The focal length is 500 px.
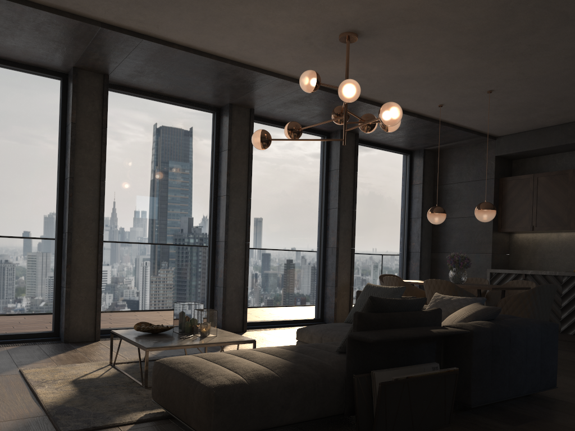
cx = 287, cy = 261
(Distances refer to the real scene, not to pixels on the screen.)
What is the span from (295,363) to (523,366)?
5.64ft

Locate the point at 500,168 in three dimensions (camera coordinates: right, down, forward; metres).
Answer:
(3.43, -1.49, 7.98)

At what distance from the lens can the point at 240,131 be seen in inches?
260

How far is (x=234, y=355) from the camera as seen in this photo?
10.4 feet

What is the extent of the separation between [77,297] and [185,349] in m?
2.33

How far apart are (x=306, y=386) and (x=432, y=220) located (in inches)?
164

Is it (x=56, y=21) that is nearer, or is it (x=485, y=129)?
(x=56, y=21)

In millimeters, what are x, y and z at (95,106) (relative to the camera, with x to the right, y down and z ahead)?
(-2145, -1731, 5548)

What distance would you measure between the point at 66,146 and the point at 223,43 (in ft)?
7.11

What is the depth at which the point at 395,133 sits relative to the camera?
771cm

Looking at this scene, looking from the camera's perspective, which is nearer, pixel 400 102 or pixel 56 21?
pixel 56 21

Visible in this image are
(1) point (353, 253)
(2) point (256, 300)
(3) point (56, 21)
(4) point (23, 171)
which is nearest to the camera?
(3) point (56, 21)

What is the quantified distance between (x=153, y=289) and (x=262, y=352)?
3372 millimetres

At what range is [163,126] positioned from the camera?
628 cm

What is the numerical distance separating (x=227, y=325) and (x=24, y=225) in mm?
2670

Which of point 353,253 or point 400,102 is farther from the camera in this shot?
point 353,253

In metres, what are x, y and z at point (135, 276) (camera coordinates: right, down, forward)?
(-1.88, 0.19, 6.11)

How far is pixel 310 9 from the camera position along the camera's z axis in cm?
407

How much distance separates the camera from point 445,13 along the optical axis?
13.3 feet

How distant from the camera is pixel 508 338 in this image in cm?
345

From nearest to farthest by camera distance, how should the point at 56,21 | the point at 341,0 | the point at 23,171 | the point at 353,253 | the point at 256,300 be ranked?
1. the point at 341,0
2. the point at 56,21
3. the point at 23,171
4. the point at 256,300
5. the point at 353,253

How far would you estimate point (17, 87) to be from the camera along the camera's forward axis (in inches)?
210

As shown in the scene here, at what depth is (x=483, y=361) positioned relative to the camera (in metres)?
3.27
